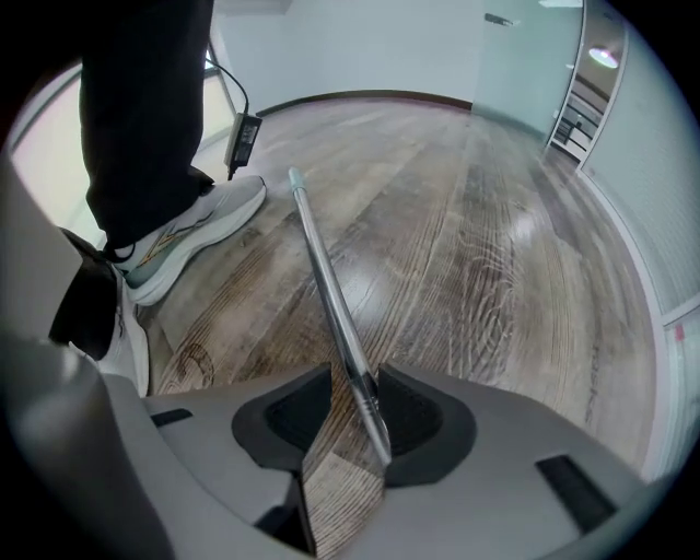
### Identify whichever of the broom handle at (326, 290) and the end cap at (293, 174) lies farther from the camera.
The end cap.

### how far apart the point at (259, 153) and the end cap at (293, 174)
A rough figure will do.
29 centimeters.

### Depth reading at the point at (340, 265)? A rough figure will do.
16 centimeters.

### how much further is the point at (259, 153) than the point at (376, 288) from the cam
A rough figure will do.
24 centimeters.

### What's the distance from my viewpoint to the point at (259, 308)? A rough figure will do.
14 centimeters.

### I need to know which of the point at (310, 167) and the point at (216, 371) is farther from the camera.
The point at (310, 167).

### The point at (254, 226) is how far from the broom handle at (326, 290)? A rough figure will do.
15 centimeters.

